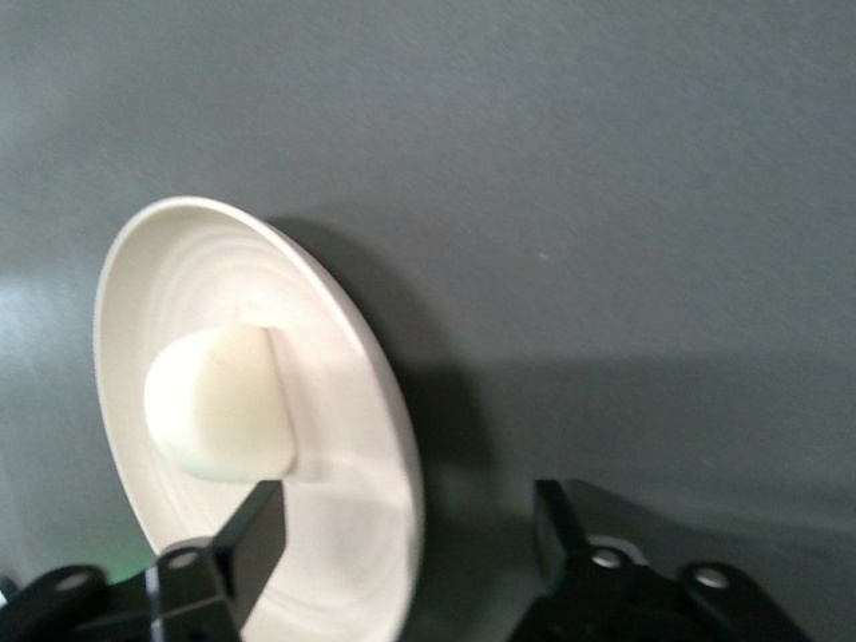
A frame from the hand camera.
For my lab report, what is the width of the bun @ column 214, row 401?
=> about 52 mm
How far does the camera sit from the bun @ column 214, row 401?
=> about 187 mm
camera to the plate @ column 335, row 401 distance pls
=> about 193 mm
